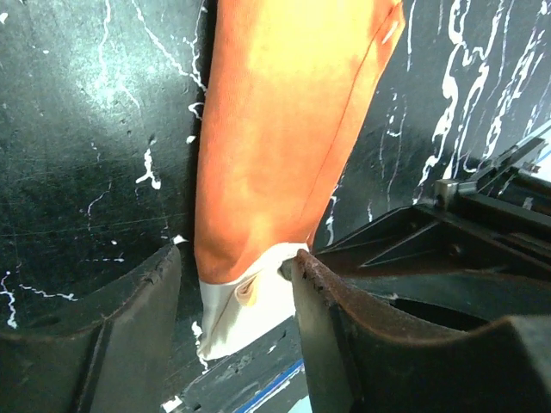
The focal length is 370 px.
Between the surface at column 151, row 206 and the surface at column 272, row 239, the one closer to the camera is the surface at column 151, row 206.
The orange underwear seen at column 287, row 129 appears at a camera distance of 15.3 cm.
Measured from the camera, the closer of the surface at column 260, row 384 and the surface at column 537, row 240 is the surface at column 537, row 240.
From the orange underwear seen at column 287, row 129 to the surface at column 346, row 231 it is 11.4 cm.
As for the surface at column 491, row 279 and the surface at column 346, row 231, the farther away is the surface at column 346, row 231.
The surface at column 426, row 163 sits 28.6 cm from the camera.
